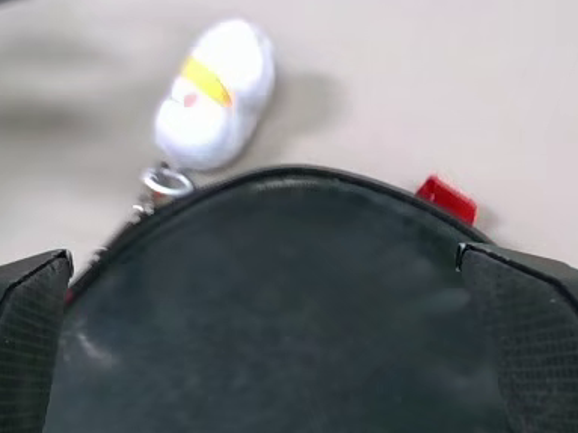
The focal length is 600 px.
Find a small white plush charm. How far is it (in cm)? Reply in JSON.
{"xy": [213, 106], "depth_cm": 28.2}
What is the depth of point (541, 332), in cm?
7.9
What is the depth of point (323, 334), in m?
0.21
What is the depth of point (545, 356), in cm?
7.8
